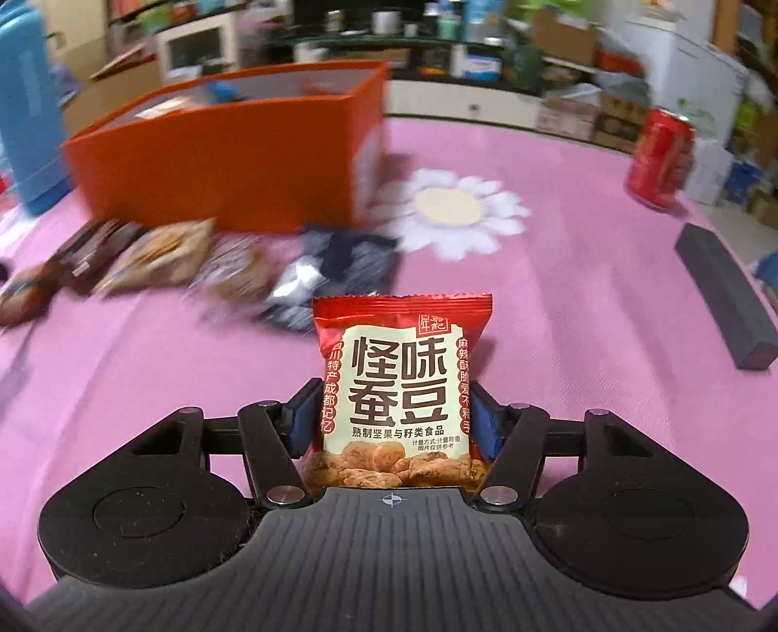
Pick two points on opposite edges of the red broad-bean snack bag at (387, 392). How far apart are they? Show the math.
Physical size ≈ 4.8 cm
Endpoints: (324, 390), (469, 396)
Size in pixels = √((469 − 324)² + (396 − 390)²) = 145 px
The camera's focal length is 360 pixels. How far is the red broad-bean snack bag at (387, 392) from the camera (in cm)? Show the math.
Distance = focal length × physical size ÷ size in pixels = 360 × 4.8 ÷ 145 = 11.9 cm
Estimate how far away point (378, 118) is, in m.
0.28
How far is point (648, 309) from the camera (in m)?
0.22
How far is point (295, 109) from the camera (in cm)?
18.5
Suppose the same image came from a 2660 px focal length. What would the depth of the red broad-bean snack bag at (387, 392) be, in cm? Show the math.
Distance = focal length × physical size ÷ size in pixels = 2660 × 4.8 ÷ 145 = 88.1 cm
